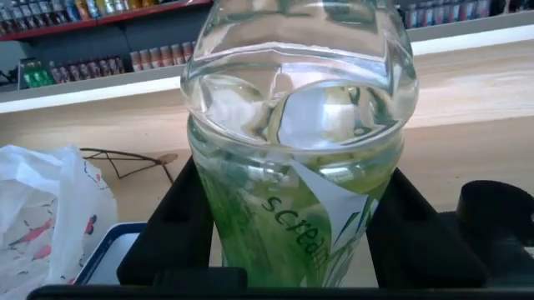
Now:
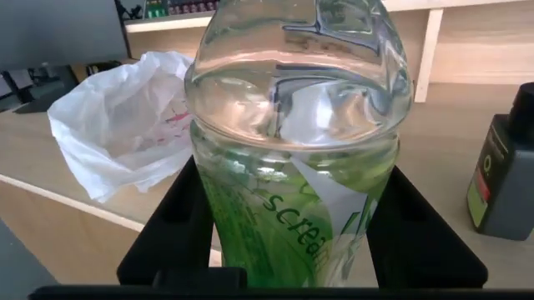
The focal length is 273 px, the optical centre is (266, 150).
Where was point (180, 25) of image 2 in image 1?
[31, 104]
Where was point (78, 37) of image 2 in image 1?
out of view
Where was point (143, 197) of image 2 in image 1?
out of view
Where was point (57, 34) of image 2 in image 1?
out of view
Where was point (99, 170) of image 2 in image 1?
out of view
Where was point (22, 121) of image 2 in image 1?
out of view
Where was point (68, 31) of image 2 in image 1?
out of view
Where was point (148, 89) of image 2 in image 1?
out of view
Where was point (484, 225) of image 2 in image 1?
out of view
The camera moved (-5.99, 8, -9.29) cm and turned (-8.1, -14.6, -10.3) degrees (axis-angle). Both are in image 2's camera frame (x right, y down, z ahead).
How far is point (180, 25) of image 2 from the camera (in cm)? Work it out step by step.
In image 1: (31, 104)
Lens distortion: small
Without the rotation = (31, 104) rotated by (8.1, 14.6, 10.3) degrees = (138, 42)
Parallax in x = 138 − 180 = -42 px
Pixels from centre = 138 − 266 = -128 px
Depth = (focal length × move right − pixels from centre × move ahead) ÷ parallax = (273 × (-5.99) − (-128) × (-9.29)) ÷ (-42) = (-1635.27 − 1189.12) ÷ (-42) = -2824.39 ÷ (-42) = 67.2 cm
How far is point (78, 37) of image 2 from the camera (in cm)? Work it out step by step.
In image 1: out of view, so can't triangulate
Estimated depth ≈ 74.3 cm
